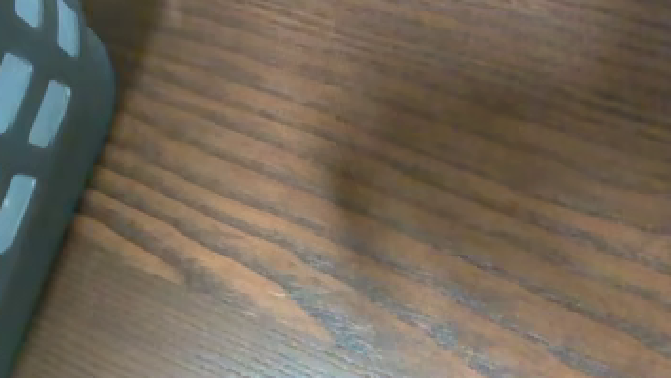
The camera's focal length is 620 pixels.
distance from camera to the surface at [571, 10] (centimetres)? 22
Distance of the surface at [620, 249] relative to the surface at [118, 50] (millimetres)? 193
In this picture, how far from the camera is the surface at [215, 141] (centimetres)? 23
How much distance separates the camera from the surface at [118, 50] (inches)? 9
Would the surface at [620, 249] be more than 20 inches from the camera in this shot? No
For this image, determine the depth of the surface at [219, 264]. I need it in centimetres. 22
